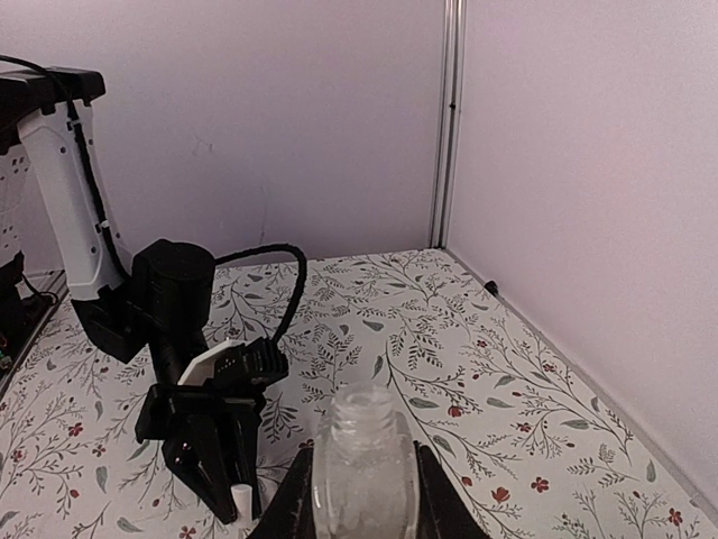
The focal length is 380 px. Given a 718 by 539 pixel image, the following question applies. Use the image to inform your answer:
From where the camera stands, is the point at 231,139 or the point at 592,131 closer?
the point at 592,131

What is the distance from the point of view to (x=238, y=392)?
0.270m

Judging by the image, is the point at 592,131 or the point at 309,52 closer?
the point at 592,131

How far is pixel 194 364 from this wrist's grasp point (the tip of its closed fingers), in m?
0.202

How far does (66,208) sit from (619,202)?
1.838 feet

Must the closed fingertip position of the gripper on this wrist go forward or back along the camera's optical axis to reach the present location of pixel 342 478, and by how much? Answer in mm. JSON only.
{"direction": "back", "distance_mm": 30}

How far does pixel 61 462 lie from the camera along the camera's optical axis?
0.839 feet

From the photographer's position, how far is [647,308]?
0.335 m

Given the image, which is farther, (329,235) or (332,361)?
(329,235)

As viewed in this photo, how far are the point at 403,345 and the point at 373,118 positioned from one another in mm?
417

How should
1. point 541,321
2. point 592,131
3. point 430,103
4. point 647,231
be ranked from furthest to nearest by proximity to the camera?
1. point 430,103
2. point 541,321
3. point 592,131
4. point 647,231

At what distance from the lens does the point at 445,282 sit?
0.613 meters

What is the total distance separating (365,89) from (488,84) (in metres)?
0.217

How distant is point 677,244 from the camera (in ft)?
0.966

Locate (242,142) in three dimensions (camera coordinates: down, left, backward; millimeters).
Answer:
(-217, 204, -618)

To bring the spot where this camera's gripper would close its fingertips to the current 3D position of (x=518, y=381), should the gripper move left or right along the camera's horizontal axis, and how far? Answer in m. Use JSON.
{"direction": "right", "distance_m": 0.180}

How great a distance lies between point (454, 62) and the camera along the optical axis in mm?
630

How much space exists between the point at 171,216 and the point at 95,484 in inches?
19.57

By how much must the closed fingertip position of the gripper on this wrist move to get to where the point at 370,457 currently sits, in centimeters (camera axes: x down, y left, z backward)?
(-1.6, -0.1, 2.7)

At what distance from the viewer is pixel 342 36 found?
0.581 m

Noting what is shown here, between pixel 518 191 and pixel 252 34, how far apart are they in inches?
19.76

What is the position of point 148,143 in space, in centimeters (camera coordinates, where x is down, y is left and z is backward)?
(-21.6, 36.8, -57.1)

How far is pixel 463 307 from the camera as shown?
54.8 centimetres

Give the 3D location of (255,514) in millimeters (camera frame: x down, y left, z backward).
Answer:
(175, 75, -226)

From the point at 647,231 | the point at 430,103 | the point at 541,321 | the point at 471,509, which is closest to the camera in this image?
the point at 471,509

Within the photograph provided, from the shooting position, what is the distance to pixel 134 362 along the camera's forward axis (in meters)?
0.402

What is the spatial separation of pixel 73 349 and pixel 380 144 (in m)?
0.610
